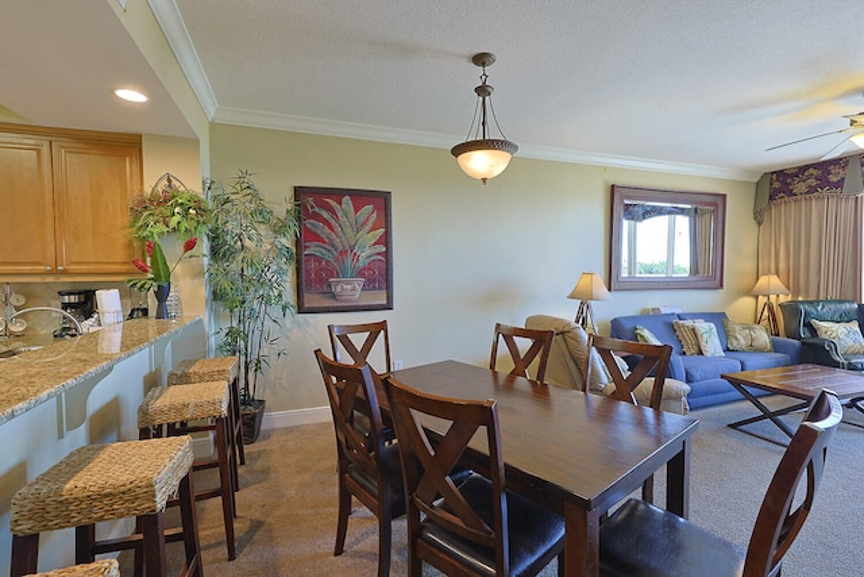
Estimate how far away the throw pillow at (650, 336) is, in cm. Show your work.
Edge pixels: (634, 329), (663, 343)
Real span ≈ 31.9 cm
Apparent span = √((663 - 634)² + (343 - 329)²) = 32 px
Focal length ≈ 400 px
Depth = focal length × real span / apparent span = 400 × 31.9 / 32 = 398.8 cm
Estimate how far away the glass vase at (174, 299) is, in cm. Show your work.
Edge pixels: (171, 283), (175, 319)
Real span ≈ 24.6 cm
Apparent span = √((175 - 171)² + (319 - 283)²) = 36 px
Depth = focal length × real span / apparent span = 400 × 24.6 / 36 = 273.3 cm
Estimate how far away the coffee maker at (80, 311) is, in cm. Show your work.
Edge pixels: (72, 289), (72, 335)
Real span ≈ 32.9 cm
Apparent span = 335 - 289 = 46 px
Depth = focal length × real span / apparent span = 400 × 32.9 / 46 = 286.1 cm
